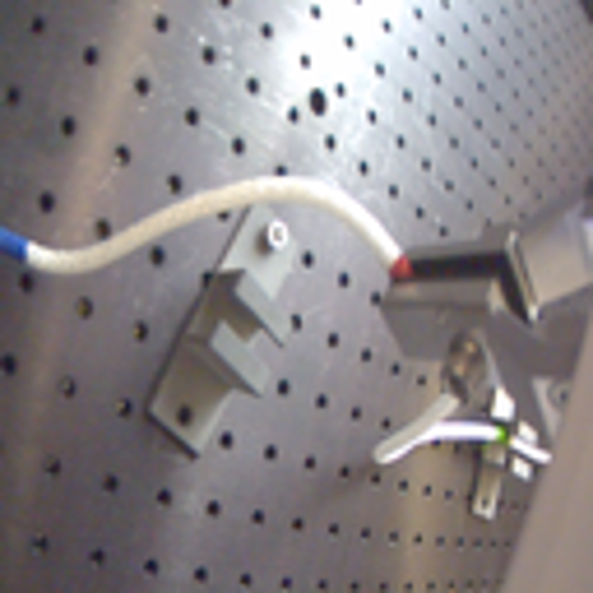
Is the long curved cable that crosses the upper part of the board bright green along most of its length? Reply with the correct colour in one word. White
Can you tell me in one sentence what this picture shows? A metal board full of small holes holds a gray bracket, with a pale cable arching above it and some metal parts on the right.
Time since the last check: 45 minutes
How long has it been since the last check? 45 minutes
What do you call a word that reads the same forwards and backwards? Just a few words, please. A palindrome
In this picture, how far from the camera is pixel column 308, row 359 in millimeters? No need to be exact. 243 mm
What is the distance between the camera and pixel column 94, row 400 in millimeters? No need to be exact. 181 mm
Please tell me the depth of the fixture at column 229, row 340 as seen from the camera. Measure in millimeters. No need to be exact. 186 mm
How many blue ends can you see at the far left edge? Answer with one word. One
